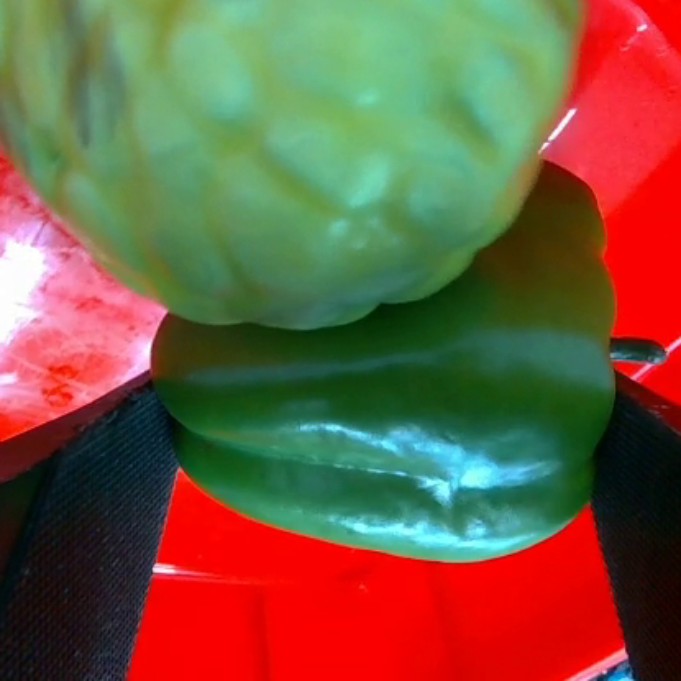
**Depth estimate for the dark green vegetable located at column 397, row 419, please.**
The depth is 4.0 in.

